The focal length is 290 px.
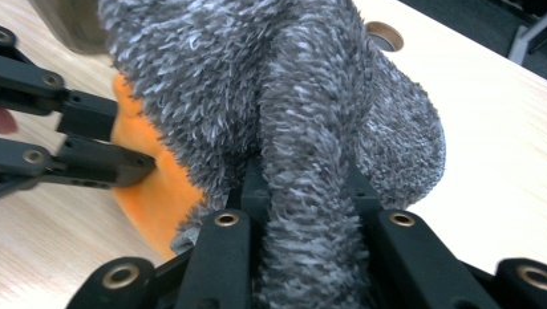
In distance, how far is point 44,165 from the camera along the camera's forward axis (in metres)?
0.10

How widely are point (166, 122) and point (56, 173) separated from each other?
0.204 ft

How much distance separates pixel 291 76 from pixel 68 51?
0.787 ft

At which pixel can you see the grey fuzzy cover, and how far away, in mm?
(223, 61), 76 mm

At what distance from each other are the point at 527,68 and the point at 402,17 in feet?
5.69

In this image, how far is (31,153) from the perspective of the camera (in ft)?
0.33

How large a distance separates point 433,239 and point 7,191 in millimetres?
132

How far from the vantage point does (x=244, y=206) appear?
0.249 feet

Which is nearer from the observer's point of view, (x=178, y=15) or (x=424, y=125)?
(x=178, y=15)

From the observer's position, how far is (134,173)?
0.412 ft

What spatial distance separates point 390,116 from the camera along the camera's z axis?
0.405 feet

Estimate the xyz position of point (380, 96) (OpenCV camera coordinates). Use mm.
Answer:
(45, -25, 122)

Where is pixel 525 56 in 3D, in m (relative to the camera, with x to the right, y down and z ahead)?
(1.402, -0.548, 1.608)

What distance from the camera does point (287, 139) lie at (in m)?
0.07

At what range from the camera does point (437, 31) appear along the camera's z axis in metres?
0.35

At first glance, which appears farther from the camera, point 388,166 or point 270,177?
point 388,166

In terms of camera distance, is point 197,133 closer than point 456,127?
Yes

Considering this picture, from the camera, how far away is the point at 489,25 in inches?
65.49

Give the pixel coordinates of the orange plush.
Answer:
(156, 191)
